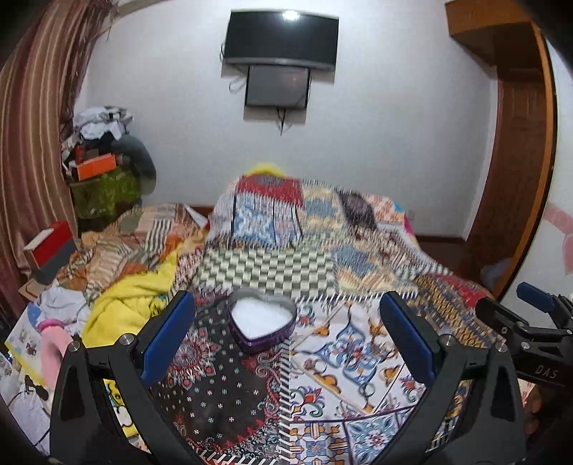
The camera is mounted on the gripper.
the spot at pixel [389, 237] depth from viewpoint = 75 centimeters
farther from lens, the spot at pixel [434, 252] or the spot at pixel [359, 56] = the spot at pixel [434, 252]
sensor-to-spot at pixel [422, 298] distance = 34 centimeters
dist the spot at pixel [422, 298] to the spot at pixel [359, 56] = 159 centimeters
estimated depth of the spot at pixel [236, 374] = 22 centimeters
farther object (the spot at pixel [258, 334] | the spot at pixel [148, 66]) = the spot at pixel [148, 66]
